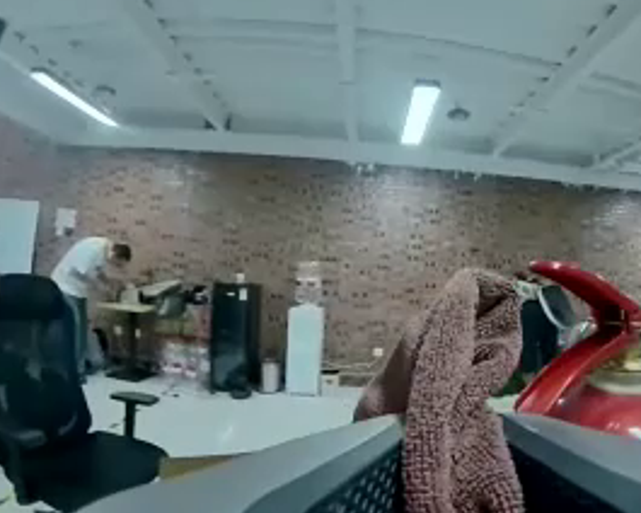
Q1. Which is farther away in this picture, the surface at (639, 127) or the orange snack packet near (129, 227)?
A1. The camera can't see the orange snack packet from here.

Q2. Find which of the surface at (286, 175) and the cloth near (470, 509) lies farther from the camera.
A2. The surface at (286, 175).

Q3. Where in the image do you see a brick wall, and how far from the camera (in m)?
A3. (165, 214), 4.23 meters

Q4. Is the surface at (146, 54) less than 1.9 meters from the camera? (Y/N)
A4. N.

